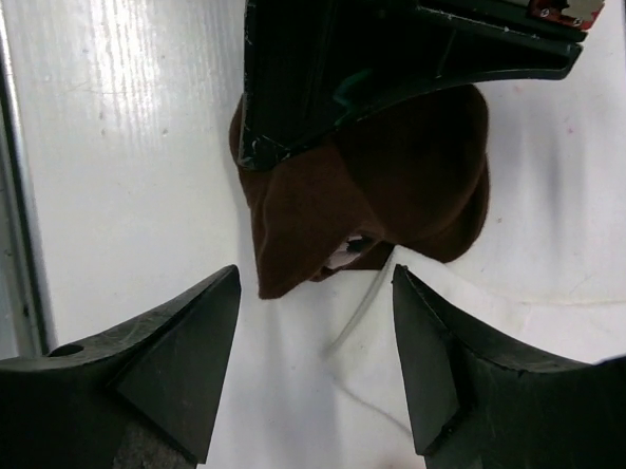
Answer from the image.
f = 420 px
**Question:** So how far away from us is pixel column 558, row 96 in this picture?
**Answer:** 22.7 centimetres.

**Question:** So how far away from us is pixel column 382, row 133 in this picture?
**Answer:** 21.0 centimetres.

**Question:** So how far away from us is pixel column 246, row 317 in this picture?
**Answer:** 21.3 centimetres.

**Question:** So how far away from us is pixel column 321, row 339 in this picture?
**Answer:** 22.1 centimetres.

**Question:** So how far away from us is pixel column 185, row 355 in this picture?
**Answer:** 9.7 centimetres.

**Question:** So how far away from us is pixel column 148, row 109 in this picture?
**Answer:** 19.5 centimetres.

